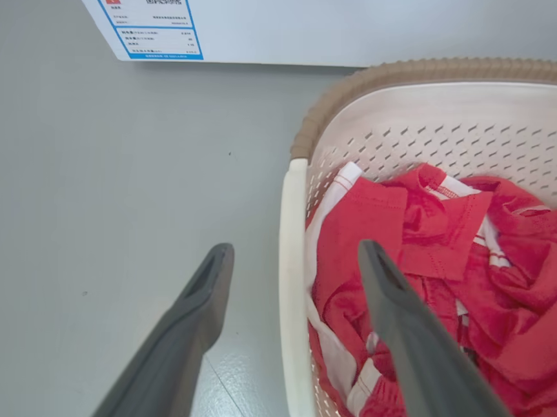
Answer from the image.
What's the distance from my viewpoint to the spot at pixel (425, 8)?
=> 24.1 centimetres.
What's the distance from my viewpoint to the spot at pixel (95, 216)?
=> 25.4 centimetres.
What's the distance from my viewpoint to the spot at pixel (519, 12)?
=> 23.5 centimetres.
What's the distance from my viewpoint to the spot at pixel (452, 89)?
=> 18.2 centimetres.
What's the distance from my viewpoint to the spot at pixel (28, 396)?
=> 20.9 centimetres.
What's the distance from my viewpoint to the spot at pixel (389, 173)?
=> 24.8 centimetres.
